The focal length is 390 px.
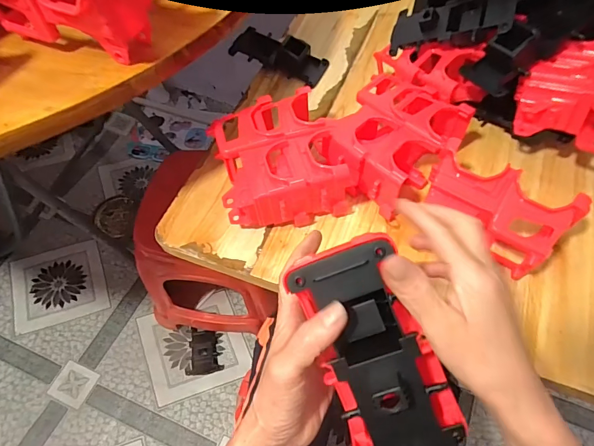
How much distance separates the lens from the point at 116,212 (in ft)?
3.688

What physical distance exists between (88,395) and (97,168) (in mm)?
676

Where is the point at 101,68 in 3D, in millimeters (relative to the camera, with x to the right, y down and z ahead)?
(-174, -138, 351)

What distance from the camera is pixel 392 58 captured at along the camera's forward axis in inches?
21.00

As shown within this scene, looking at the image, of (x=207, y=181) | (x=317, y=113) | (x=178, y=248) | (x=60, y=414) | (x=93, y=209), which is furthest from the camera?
(x=93, y=209)

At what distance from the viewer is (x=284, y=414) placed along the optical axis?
263mm

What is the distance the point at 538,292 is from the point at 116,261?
973 millimetres

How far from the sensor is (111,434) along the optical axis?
2.721ft

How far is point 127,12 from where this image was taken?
1.053 feet

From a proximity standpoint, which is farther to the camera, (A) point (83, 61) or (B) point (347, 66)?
(B) point (347, 66)

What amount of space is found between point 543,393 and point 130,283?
97.0cm

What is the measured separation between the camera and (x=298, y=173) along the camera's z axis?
0.430 metres

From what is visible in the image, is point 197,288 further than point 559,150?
Yes

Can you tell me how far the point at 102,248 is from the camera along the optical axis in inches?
42.14

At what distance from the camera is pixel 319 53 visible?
0.648 meters

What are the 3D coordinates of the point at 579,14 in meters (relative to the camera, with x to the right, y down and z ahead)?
(0.320, -0.236, 0.445)

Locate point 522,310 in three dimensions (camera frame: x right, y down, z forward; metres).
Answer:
(0.236, 0.092, 0.412)

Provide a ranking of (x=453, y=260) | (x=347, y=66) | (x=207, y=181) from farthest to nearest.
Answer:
1. (x=347, y=66)
2. (x=207, y=181)
3. (x=453, y=260)

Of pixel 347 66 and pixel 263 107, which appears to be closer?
pixel 263 107

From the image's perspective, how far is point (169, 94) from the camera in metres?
1.361

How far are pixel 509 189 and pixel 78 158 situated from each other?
4.027ft

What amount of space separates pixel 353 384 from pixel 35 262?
107.9 cm

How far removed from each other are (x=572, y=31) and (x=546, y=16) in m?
0.045
